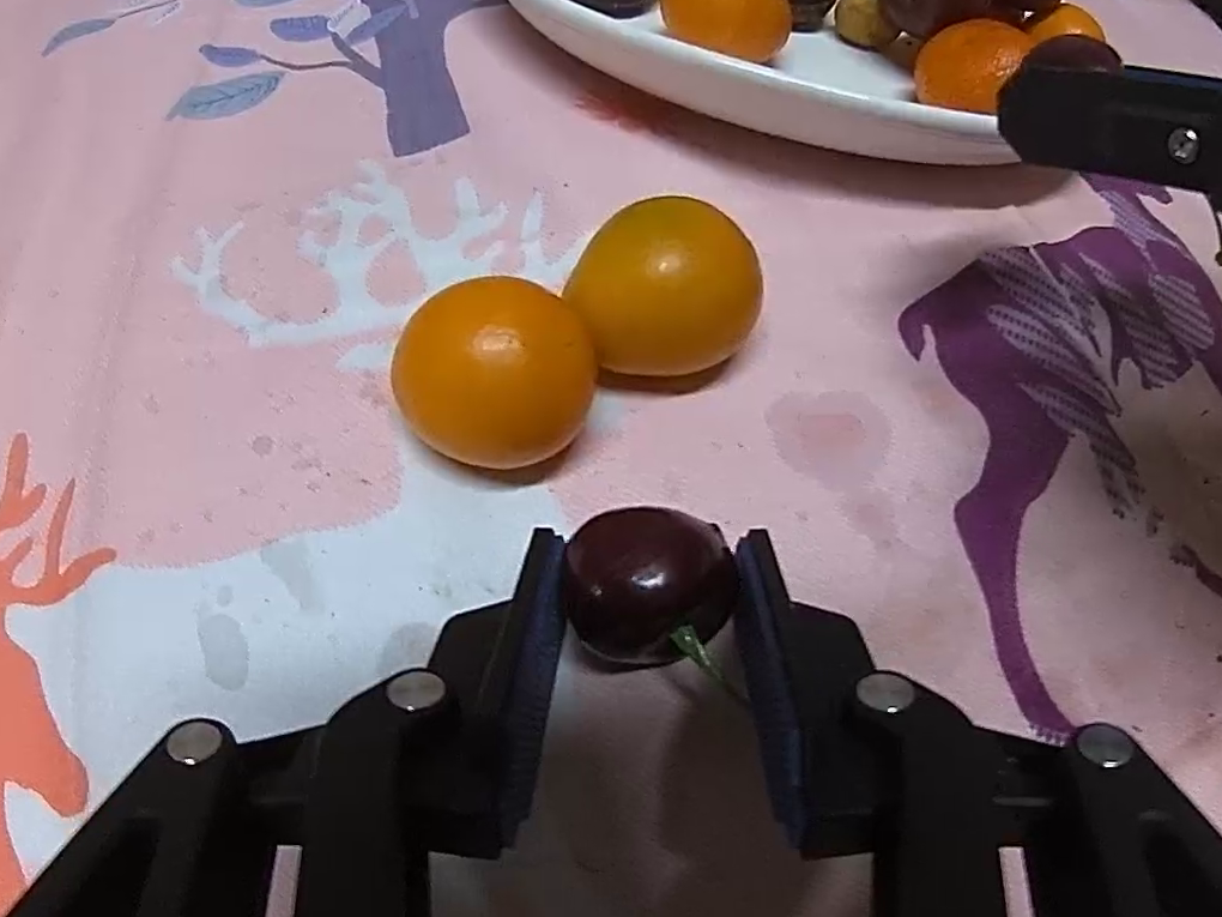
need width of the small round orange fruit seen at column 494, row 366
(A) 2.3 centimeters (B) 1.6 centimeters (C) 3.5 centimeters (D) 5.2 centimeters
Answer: C
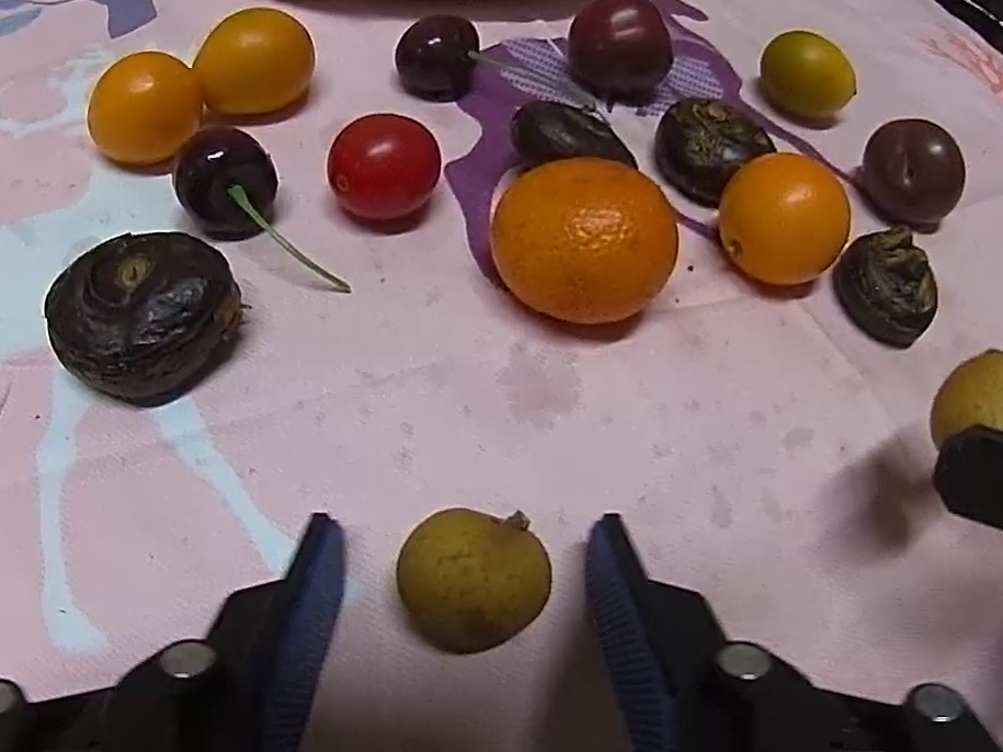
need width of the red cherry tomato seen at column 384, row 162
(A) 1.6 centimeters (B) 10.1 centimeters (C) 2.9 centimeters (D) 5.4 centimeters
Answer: C
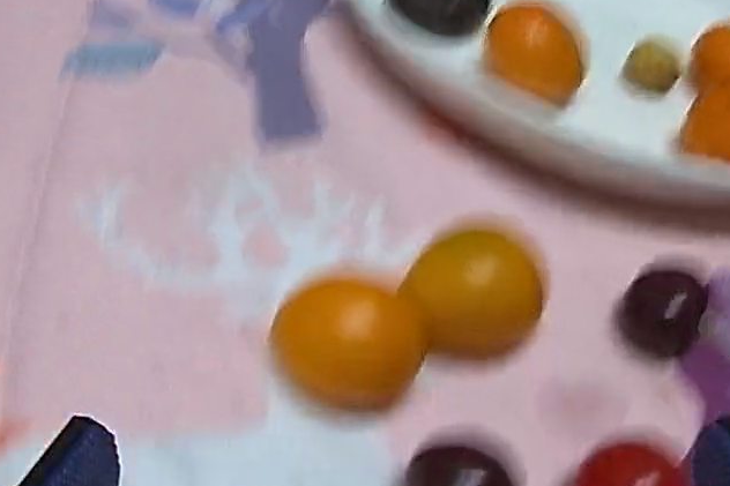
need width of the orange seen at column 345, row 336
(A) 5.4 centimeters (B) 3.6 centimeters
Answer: B
